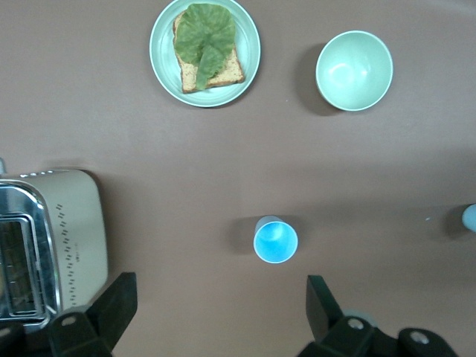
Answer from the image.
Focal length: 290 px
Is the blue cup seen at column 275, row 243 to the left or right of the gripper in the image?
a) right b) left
a

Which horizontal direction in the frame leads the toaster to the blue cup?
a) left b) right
b

